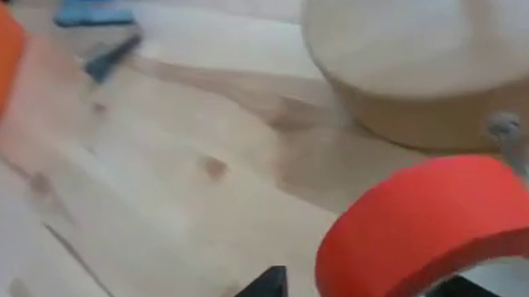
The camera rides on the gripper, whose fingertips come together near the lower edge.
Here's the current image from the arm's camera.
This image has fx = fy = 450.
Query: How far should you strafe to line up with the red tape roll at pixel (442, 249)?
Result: Right by 1.3 centimetres
